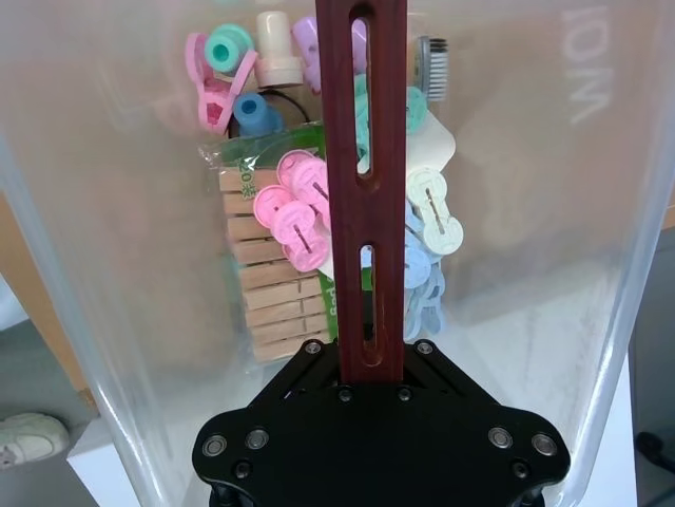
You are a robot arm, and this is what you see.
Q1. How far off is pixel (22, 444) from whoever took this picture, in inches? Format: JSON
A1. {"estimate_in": 34.0}

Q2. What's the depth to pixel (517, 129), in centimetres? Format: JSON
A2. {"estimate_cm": 33.4}

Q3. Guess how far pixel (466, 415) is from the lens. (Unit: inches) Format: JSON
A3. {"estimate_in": 4.5}

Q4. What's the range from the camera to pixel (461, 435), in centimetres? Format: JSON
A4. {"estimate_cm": 10.8}

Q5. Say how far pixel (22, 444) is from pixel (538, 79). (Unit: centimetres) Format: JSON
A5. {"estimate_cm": 111.7}

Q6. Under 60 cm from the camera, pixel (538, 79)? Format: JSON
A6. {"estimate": true}

